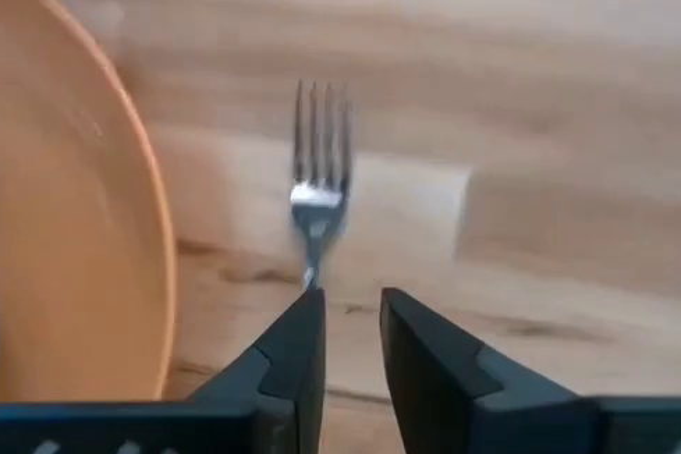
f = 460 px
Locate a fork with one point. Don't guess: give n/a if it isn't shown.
(318,166)

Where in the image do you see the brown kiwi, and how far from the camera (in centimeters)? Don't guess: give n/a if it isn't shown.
n/a

